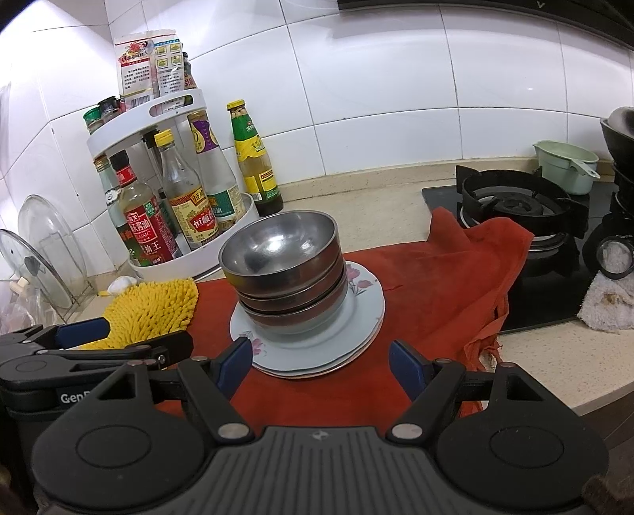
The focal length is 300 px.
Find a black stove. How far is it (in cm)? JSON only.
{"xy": [549, 290], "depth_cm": 28.7}
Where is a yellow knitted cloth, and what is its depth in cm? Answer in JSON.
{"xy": [150, 310], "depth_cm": 43.2}
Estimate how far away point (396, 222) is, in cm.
50.6
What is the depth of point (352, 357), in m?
0.28
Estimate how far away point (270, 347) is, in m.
0.30
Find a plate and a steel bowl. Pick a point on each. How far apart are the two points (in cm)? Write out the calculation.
Plate: pixel (307, 351), depth: about 28.8 cm
Steel bowl: pixel (282, 252), depth: about 31.0 cm
Gap in the image plane: about 10.3 cm
Depth gap = 31.0 - 28.8 = 2.2 cm
Total distance = sqrt(gap in the image plane^2 + depth gap^2) = sqrt(10.3^2 + 2.2^2) = 10.5 cm
